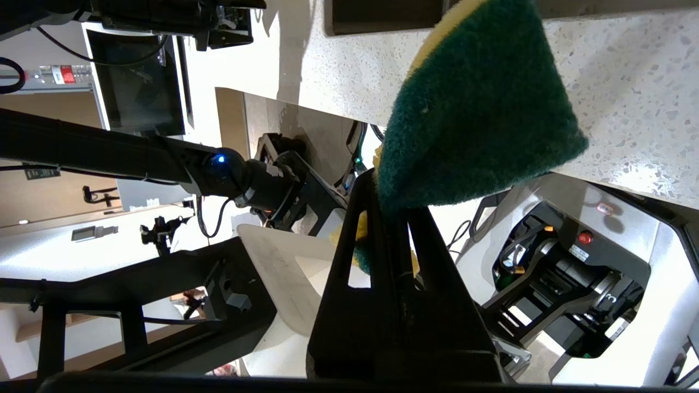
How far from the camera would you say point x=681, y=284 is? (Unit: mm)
Roughly 687 millimetres.
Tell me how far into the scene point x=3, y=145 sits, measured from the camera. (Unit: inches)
Roughly 15.5 inches.
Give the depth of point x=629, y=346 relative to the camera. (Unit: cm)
Roughly 79.5 centimetres.
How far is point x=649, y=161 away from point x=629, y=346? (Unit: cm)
Roughly 83.8 centimetres.
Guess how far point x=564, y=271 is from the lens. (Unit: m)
Roughly 0.893 metres.
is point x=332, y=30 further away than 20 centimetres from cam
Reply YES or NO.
YES.
